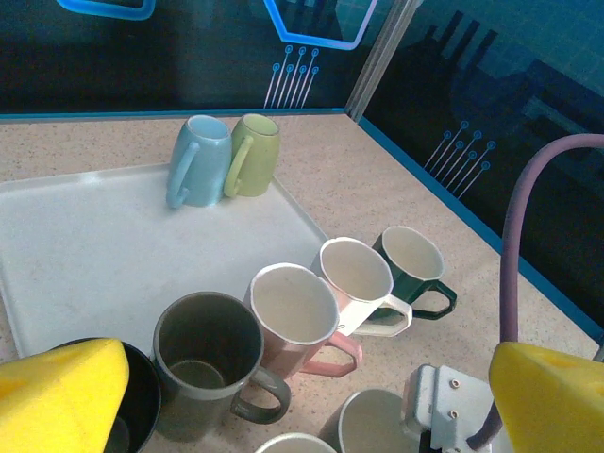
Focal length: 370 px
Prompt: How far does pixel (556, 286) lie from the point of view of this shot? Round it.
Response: Approximately 0.71 m.

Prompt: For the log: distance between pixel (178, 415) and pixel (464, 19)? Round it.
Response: Approximately 0.85 m.

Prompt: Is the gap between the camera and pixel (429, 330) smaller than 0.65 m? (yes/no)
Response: Yes.

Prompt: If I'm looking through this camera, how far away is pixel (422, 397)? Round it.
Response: Approximately 0.22 m.

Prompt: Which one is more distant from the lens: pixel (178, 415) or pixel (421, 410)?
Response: Pixel (178, 415).

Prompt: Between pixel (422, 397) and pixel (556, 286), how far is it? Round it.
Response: Approximately 0.65 m.

